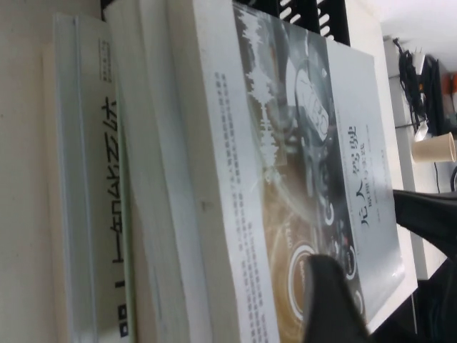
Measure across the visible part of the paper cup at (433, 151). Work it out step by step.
True size ≈ 5.9 cm
Edge pixels: (432, 137), (435, 161)
Size in the image = sqrt((435 - 432)^2 + (161 - 137)^2) = 24 px
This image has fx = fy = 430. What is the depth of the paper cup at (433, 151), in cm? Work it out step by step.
Depth = focal length * true size / size in the image = 430 * 5.9 / 24 = 105.7 cm
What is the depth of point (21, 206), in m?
0.243
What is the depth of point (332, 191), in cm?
26.7
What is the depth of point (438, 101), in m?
1.272
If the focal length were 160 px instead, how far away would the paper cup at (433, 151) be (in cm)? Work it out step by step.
Depth = focal length * true size / size in the image = 160 * 5.9 / 24 = 39.3 cm
